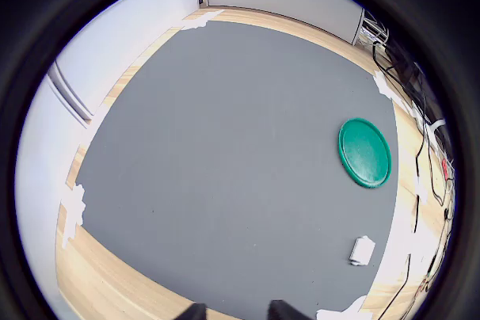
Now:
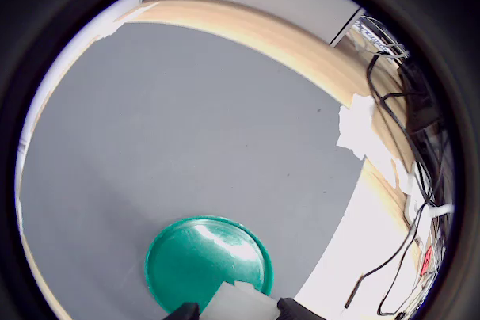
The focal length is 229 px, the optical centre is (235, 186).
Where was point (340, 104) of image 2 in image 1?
[372, 75]
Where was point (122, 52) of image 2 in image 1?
[241, 40]
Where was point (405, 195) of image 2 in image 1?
[414, 118]
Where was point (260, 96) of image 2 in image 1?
[343, 71]
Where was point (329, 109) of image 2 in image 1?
[369, 77]
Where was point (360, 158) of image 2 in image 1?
[390, 99]
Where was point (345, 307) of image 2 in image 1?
[418, 176]
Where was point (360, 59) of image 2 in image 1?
[367, 50]
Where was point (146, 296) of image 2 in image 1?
[341, 175]
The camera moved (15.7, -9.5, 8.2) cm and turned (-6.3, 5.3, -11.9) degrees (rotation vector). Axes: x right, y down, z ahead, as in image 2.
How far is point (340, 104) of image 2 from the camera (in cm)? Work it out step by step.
Same point in image 1: (372, 75)
Lens distortion: too large to triangulate
Depth by eye ≈ 16.9 cm
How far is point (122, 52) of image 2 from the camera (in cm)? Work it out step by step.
Same point in image 1: (241, 40)
Lens distortion: too large to triangulate
Depth by eye ≈ 15.5 cm
